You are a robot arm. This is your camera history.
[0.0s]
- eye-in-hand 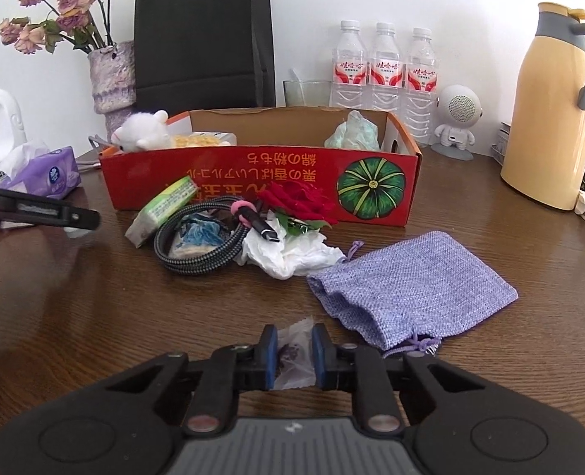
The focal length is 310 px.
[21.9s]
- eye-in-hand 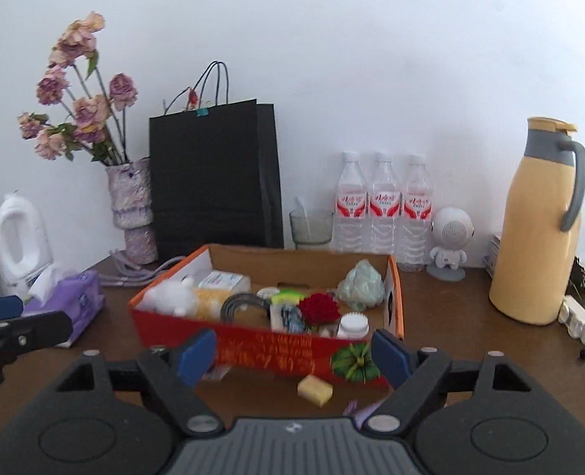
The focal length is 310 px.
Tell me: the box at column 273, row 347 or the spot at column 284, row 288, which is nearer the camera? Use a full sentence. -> Out of the box at column 273, row 347 and the spot at column 284, row 288, closest to the camera is the box at column 273, row 347.
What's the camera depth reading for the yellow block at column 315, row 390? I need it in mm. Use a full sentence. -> Along the camera's viewing axis, the yellow block at column 315, row 390 is 284 millimetres out.
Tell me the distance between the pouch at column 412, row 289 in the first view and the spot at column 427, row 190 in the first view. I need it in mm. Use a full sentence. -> The distance separating the pouch at column 412, row 289 in the first view and the spot at column 427, row 190 in the first view is roughly 205 millimetres.
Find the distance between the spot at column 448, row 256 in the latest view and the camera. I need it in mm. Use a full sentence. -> The camera is separated from the spot at column 448, row 256 in the latest view by 532 millimetres.
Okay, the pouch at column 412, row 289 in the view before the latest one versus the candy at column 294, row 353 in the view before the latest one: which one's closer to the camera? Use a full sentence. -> For the pouch at column 412, row 289 in the view before the latest one versus the candy at column 294, row 353 in the view before the latest one, closer to the camera is the candy.
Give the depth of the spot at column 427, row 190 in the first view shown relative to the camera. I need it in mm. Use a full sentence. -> From the lens, the spot at column 427, row 190 in the first view shown is about 345 millimetres away.
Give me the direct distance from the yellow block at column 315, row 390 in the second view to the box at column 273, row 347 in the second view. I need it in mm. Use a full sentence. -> From the yellow block at column 315, row 390 in the second view to the box at column 273, row 347 in the second view it is 63 millimetres.
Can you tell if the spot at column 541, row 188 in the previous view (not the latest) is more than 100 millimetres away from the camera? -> yes
